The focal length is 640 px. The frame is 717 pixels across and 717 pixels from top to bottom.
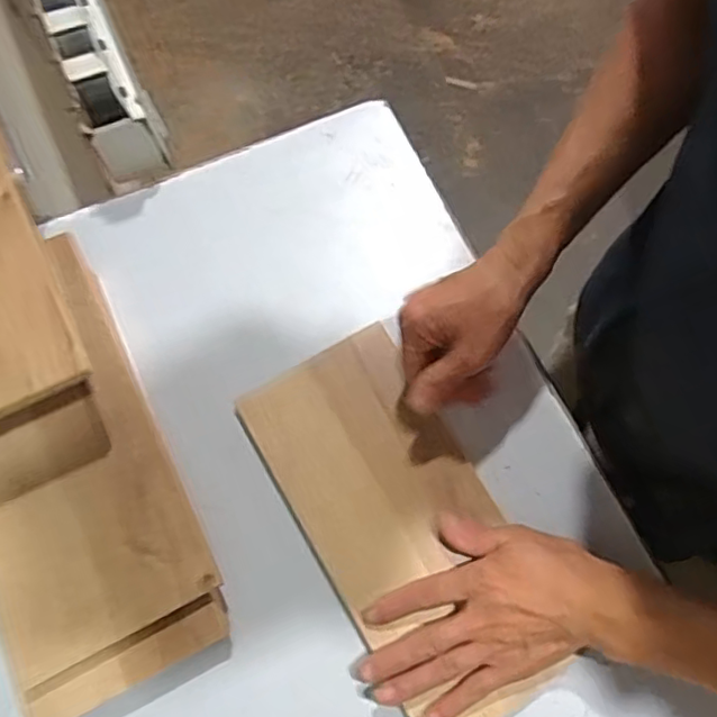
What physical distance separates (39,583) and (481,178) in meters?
1.407

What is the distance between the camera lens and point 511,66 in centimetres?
175.1

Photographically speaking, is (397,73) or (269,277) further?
(397,73)

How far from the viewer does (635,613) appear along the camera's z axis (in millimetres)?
384

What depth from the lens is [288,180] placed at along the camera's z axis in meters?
0.596

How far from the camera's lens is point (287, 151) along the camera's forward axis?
0.602 m

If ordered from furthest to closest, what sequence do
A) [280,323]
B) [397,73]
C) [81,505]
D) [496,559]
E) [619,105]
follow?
1. [397,73]
2. [280,323]
3. [81,505]
4. [496,559]
5. [619,105]

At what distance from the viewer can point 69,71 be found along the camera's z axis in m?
0.529

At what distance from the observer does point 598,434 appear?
53.4 centimetres

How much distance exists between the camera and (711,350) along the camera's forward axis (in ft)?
1.219

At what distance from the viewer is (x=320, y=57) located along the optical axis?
5.872 feet

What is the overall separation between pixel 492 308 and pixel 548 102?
152.4cm

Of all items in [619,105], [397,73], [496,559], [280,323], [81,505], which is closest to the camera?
[619,105]

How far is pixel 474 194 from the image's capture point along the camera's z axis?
63.22 inches

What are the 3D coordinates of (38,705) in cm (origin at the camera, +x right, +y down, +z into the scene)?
(-20.1, 22.4, 46.2)

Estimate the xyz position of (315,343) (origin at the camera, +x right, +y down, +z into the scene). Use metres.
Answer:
(-0.032, -0.013, 0.561)

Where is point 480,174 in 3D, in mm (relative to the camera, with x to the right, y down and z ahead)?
(323, -476, 1624)

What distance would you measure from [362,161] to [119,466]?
326mm

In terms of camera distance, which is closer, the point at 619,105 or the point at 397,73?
the point at 619,105

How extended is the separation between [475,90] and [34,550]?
5.271ft

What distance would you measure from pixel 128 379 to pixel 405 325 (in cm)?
21.4

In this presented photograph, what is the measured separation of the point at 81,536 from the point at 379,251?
1.039 ft

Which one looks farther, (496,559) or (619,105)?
(496,559)
